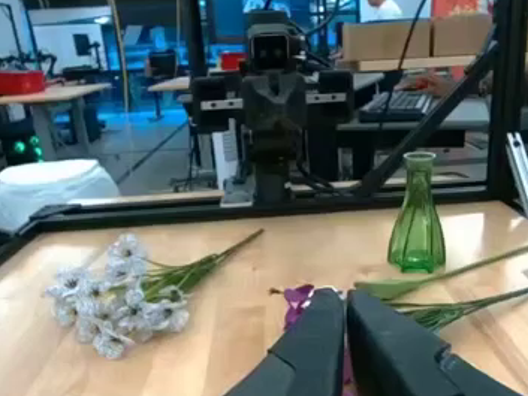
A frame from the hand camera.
how far do I still have to push forward to be even with the green vase at (418, 244)
Report lengths in inches.
16.0 in

How far does the green vase at (418, 244) sit to either side of the jaws? Report lengths in inches.
4.7 in to the right

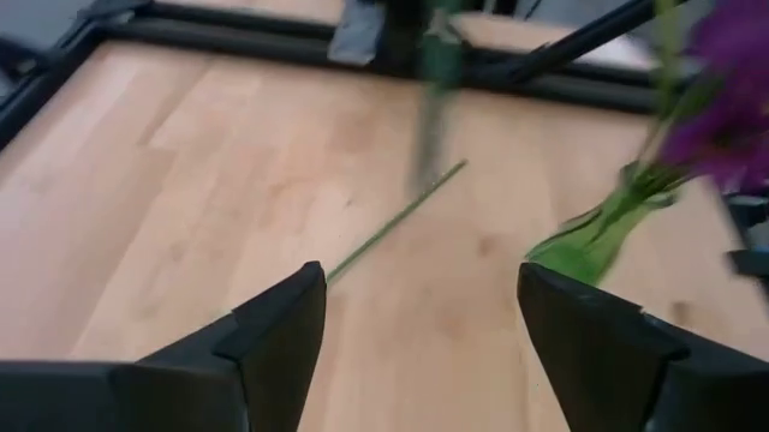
how far do I still have to push forward to be even with the green vase at (578, 252)
Report lengths in inches.
7.2 in

How far does the green vase at (578, 252) sit to either side of the jaws? Report lengths in inches.
5.5 in to the right

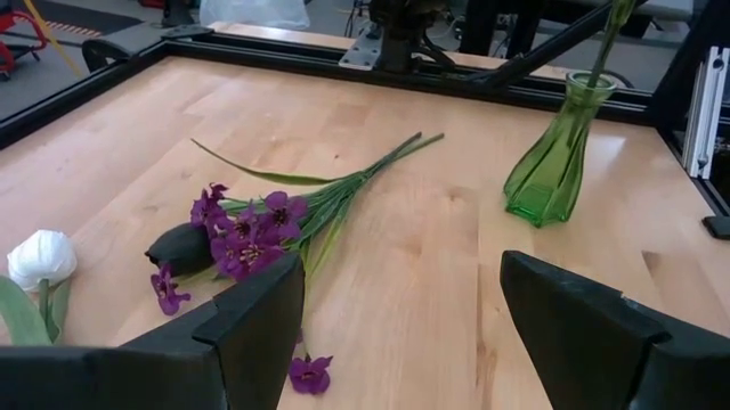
how far do I still have to push forward to be even with the broad green leaf at (18, 311)
Report lengths in inches.
3.5 in

How far does the broad green leaf at (18, 311) sit to either side of the jaws? Report lengths in inches.
8.8 in to the left

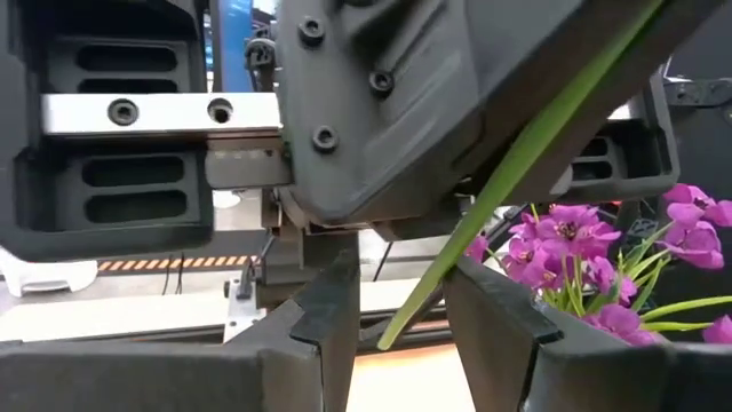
How far does the green stem at (544, 126) sit to either side of the jaws? Report lengths in inches.
0.8 in to the right

